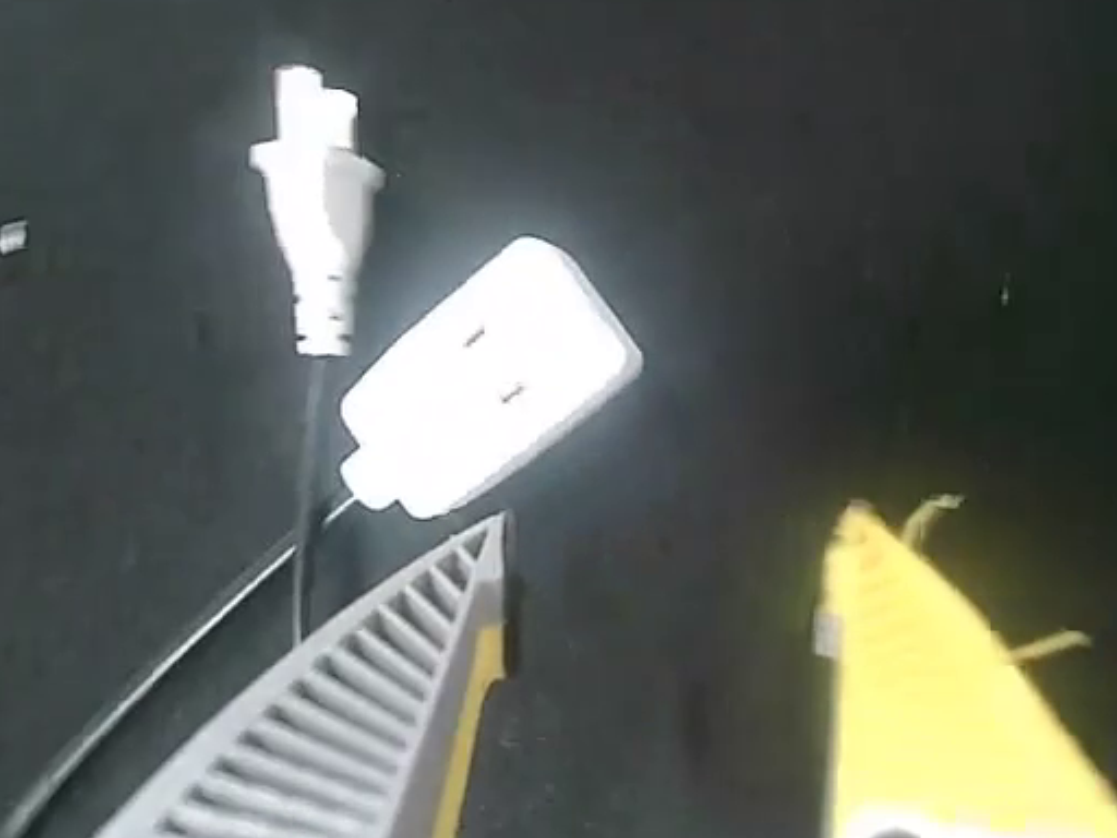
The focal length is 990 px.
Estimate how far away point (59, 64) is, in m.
0.218
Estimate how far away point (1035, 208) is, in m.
0.178
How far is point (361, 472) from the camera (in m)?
0.183
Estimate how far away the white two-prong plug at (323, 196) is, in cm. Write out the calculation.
Physical size ~ 5.0 cm
Opposite edges: (290, 66), (353, 311)
Size in pixels = sqrt((353 - 290)**2 + (311 - 66)**2) = 253 px
Distance = focal length * physical size / size in pixels = 990 * 5.0 / 253 = 19.6 cm
